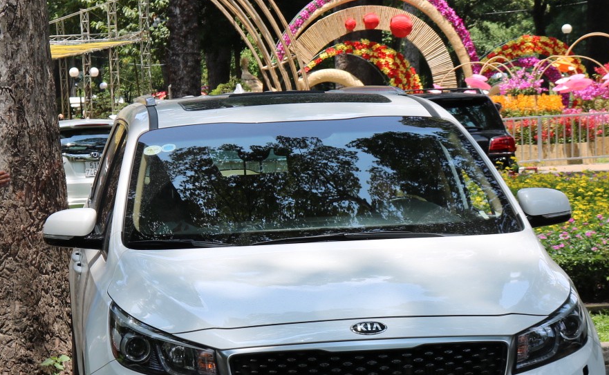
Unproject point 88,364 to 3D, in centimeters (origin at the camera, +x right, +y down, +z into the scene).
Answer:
(-87, 72, 547)

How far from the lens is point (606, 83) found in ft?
120

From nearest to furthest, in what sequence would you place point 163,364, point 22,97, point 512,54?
point 163,364 → point 22,97 → point 512,54

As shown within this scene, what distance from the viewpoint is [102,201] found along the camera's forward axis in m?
7.01

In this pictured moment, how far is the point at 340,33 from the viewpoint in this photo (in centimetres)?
2855

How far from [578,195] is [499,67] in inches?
1062

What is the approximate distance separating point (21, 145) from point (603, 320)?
4797 millimetres

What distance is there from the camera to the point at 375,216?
239 inches

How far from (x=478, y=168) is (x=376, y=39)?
40.2m

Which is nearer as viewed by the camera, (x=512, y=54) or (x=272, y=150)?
(x=272, y=150)

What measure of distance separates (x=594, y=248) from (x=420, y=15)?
26182mm

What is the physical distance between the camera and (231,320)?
16.6 ft

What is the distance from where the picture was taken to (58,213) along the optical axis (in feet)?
20.5

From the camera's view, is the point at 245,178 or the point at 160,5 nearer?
the point at 245,178

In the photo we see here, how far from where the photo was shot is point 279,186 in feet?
20.5

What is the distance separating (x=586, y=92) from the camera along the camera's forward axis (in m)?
36.9

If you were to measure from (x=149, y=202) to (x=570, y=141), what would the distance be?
28391mm

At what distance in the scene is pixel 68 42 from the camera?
168 feet

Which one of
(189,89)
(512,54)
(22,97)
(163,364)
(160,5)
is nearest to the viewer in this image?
(163,364)

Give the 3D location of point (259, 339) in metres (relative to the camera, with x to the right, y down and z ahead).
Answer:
(-0.16, 0.55, 4.97)

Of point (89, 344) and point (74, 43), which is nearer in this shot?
point (89, 344)

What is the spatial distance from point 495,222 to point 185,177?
1.41 m

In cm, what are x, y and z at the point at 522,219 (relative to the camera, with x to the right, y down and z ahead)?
(96, 14, 611)
